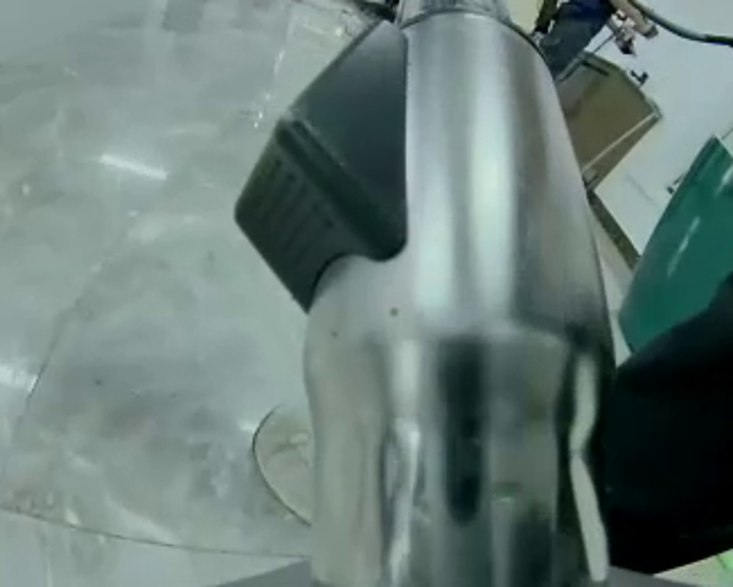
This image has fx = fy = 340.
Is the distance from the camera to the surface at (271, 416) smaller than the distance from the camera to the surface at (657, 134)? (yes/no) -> Yes.
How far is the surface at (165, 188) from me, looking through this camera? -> Roughly 548 mm.
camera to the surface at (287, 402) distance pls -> Roughly 393 mm.
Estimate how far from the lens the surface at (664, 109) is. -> Roughly 1592 mm.
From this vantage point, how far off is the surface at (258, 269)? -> Roughly 512 mm.
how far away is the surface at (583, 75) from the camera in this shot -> Roughly 1791 mm.
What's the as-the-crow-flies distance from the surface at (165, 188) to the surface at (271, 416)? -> Roughly 427 mm.
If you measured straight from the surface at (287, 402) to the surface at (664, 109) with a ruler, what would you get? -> Roughly 2606 mm.
